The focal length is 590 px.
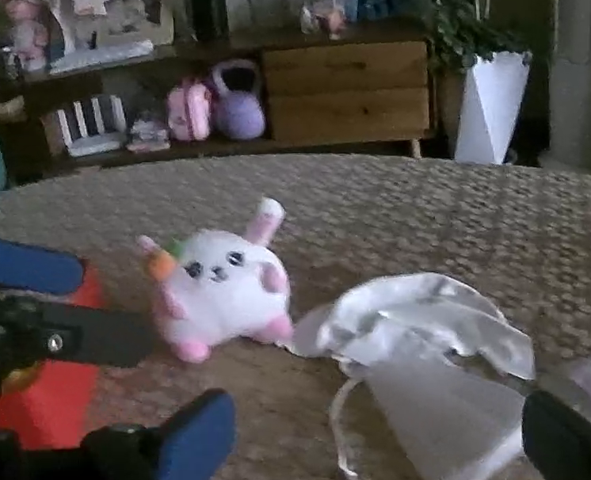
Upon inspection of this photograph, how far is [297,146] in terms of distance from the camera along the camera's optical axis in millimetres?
1971

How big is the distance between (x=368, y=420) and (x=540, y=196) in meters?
0.387

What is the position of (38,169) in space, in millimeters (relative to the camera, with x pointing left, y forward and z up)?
(972, 2065, 267)

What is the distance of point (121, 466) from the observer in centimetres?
8.2

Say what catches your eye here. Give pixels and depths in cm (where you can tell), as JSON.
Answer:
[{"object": "pouch", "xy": [449, 428], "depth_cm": 32.8}, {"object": "red box", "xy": [21, 404]}, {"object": "potted plant", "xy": [489, 103], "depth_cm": 171.5}, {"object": "wooden cabinet", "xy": [346, 95], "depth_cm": 176.1}]

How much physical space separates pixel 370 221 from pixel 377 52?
1.199m

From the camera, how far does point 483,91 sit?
5.515 ft

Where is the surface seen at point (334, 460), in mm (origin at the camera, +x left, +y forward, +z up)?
(-22, 349, -137)

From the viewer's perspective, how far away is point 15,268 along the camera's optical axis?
0.724 feet

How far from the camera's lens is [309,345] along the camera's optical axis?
0.447 meters

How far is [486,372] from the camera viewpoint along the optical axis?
0.398 meters

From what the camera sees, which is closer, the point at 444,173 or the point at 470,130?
the point at 444,173

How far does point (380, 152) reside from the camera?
1922mm

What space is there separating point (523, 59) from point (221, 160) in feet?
3.946

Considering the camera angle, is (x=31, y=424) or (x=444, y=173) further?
(x=444, y=173)

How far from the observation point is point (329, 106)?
1786mm

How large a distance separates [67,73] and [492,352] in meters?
1.924
